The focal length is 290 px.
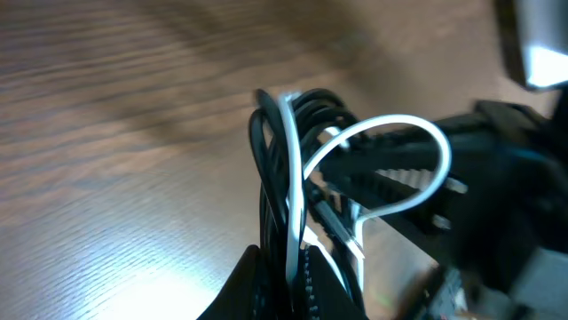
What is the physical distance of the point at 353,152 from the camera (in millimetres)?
143

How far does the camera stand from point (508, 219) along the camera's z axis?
11.4 centimetres

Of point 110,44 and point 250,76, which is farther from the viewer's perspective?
point 250,76

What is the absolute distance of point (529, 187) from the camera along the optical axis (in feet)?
0.358

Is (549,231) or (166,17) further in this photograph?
(166,17)

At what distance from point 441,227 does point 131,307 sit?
0.794 feet

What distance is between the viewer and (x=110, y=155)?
0.739 feet

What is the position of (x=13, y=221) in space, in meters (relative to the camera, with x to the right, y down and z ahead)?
(-0.184, 0.041, 0.193)

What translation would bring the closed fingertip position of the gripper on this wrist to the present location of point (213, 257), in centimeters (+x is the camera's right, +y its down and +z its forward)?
(-6.9, 6.0, 18.2)

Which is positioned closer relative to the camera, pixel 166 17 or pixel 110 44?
pixel 110 44

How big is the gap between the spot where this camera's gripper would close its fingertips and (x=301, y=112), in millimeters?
71

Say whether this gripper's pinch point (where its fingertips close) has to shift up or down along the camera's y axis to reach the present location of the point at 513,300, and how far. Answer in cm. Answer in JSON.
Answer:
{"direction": "down", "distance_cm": 1.9}

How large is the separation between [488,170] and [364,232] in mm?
311

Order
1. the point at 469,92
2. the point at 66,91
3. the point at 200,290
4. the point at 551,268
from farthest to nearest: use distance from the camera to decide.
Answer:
the point at 469,92 > the point at 200,290 > the point at 66,91 > the point at 551,268

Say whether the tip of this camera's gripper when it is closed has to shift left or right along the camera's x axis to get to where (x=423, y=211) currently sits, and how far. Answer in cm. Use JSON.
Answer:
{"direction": "right", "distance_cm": 6.8}

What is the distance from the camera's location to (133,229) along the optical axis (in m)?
0.236

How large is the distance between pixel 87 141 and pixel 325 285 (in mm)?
222

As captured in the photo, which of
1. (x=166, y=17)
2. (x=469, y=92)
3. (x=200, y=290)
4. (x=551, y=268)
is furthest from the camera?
(x=469, y=92)

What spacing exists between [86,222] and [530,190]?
10.62 inches

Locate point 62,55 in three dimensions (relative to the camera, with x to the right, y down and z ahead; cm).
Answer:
(-16.3, -7.6, 20.7)

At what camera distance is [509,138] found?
120 mm

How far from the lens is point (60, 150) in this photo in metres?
0.207

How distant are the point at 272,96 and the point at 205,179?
114mm

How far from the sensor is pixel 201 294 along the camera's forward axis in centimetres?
27.1

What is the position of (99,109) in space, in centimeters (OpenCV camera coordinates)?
(-14.4, -3.9, 22.1)

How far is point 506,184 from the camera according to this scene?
110 millimetres
